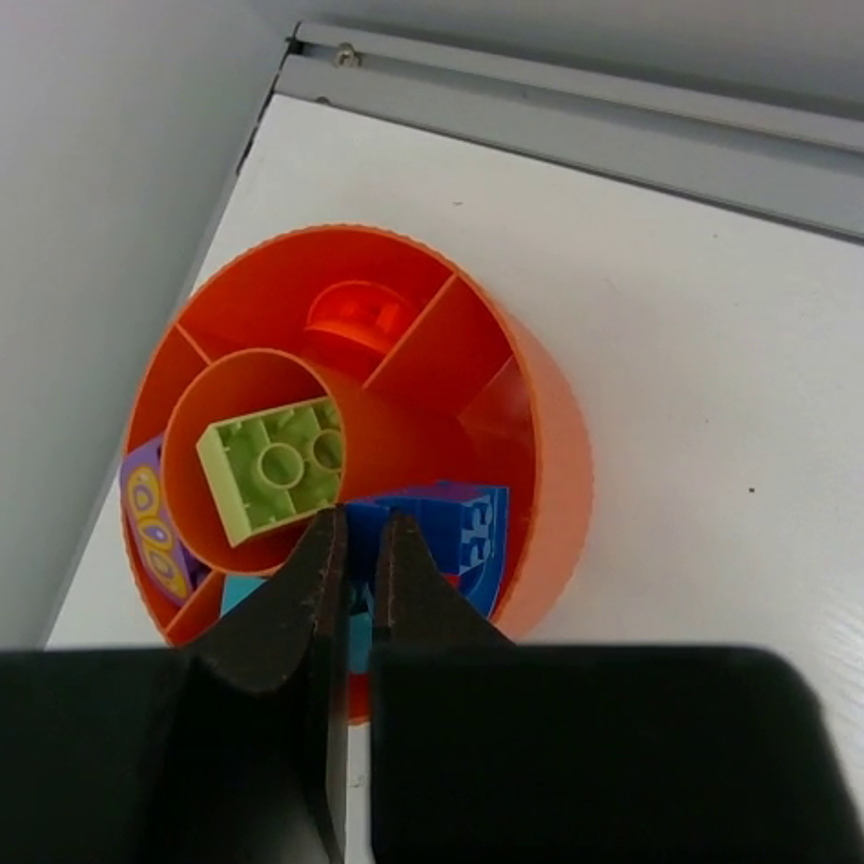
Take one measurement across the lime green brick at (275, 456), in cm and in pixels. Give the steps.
Actual size ≈ 3.1 cm
Edges: (260, 412), (297, 521)
Apparent size = √((297 − 260)² + (521 − 412)²) = 115 px
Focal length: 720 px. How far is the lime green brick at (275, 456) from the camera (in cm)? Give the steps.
Distance from the camera = focal length × actual size ÷ apparent size = 720 × 3.1 ÷ 115 = 19.4 cm
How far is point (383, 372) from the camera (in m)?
0.205
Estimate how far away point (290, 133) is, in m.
0.352
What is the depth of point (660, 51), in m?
0.287
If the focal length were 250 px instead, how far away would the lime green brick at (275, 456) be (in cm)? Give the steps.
Distance from the camera = focal length × actual size ÷ apparent size = 250 × 3.1 ÷ 115 = 6.7 cm
